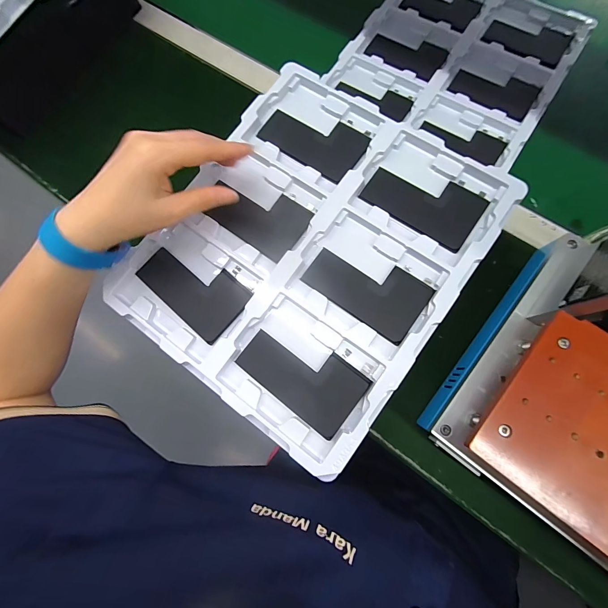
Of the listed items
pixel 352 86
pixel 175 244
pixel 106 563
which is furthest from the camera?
pixel 352 86

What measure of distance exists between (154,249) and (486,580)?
1.826ft

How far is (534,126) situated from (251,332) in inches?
17.35

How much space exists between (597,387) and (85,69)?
0.748 meters

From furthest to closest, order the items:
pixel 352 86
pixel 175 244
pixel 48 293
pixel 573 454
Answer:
pixel 352 86
pixel 175 244
pixel 48 293
pixel 573 454

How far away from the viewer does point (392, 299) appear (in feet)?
0.906

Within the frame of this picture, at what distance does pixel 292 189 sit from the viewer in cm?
30.7

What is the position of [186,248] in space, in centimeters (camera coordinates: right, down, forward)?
(-11.9, -5.6, 30.5)

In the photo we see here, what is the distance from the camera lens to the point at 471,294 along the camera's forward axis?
36.6 cm

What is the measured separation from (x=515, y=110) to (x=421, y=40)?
171mm

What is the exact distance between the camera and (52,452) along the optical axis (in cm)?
23.1

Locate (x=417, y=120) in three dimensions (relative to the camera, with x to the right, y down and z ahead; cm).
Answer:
(15.3, -24.7, 40.6)

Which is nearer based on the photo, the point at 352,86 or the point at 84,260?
the point at 84,260

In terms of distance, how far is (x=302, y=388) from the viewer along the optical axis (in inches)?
10.62

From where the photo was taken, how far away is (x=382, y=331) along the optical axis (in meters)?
0.270

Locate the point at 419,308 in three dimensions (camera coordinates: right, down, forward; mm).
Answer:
(104, 4, 272)

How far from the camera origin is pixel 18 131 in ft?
1.512

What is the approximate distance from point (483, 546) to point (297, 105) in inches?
23.39

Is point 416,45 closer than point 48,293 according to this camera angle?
No

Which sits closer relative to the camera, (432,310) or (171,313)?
(432,310)

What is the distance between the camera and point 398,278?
28.1cm

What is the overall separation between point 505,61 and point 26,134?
71.8cm

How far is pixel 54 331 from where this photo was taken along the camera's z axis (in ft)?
0.909
